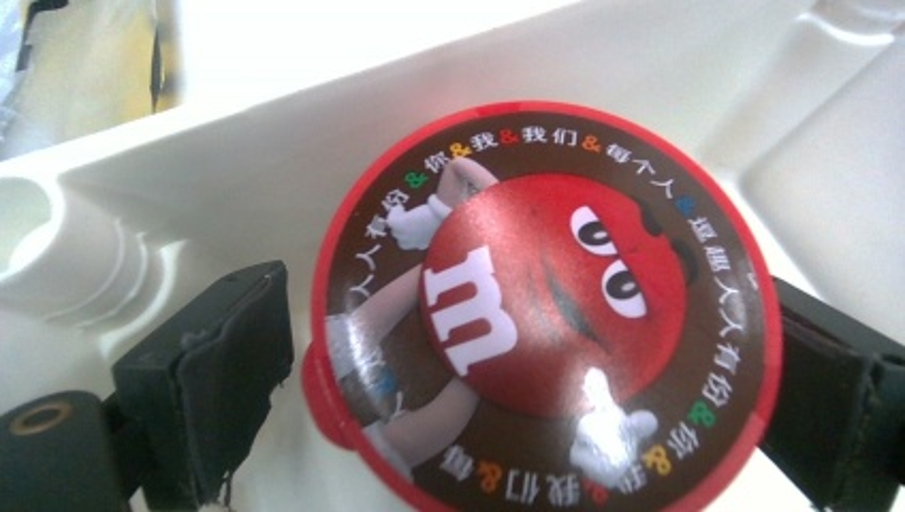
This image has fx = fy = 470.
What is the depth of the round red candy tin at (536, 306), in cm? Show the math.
Real size: about 5.9 cm
Edges: (312, 306), (775, 306)
Apparent size = 775 - 312 = 463 px
Depth = focal length * real size / apparent size = 470 * 5.9 / 463 = 6.0 cm
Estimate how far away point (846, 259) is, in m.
0.133
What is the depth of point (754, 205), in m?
0.150
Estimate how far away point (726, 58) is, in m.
0.109
